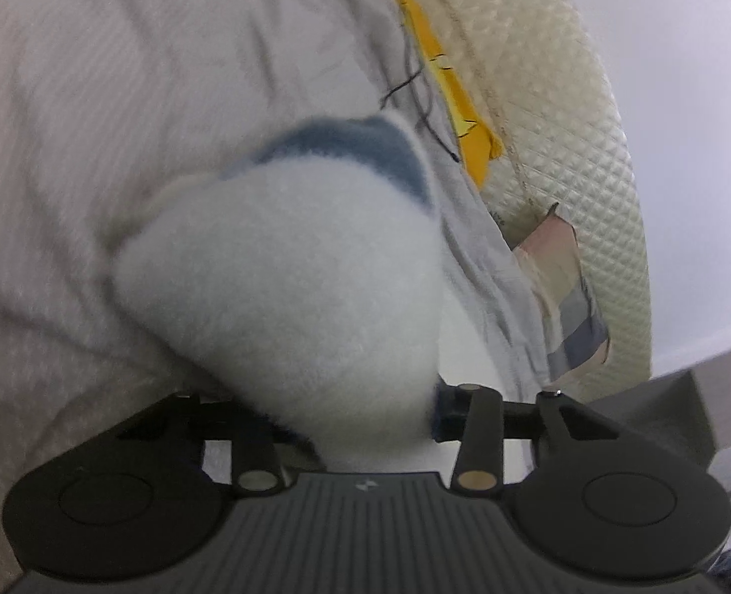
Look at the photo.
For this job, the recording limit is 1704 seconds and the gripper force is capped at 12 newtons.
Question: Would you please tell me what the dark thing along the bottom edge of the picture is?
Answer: The black gripper

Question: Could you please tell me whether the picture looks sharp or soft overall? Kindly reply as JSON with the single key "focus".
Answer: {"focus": "soft"}

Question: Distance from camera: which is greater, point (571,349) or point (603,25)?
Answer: point (571,349)

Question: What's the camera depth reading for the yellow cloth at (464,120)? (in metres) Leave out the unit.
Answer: 0.725

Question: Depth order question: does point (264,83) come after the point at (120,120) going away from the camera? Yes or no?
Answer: yes

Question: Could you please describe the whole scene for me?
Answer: A black gripper is at the bottom of a tilted view, with a fluffy white item with a blue-grey patch between its fingers. Beneath it is a wrinkled grey fabric surface. Towards the upper right are a yellow-orange item, a striped cloth-like item and a cream quilted panel against a pale wall.

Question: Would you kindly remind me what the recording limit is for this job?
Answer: The recording limit for this job is 1704 seconds.

